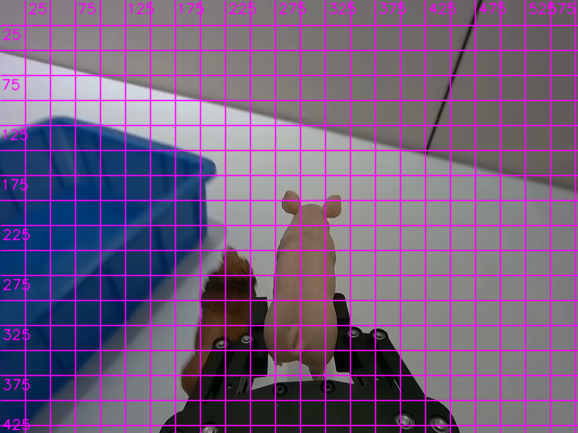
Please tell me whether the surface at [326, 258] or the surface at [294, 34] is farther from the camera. surface at [294, 34]
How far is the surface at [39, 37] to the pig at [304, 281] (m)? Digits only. 0.727
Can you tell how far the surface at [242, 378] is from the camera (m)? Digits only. 0.128
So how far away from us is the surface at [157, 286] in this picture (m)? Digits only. 0.277
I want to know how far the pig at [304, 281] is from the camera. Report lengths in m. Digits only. 0.153
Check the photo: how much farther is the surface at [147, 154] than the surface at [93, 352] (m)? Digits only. 0.080
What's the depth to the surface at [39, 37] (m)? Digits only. 0.619
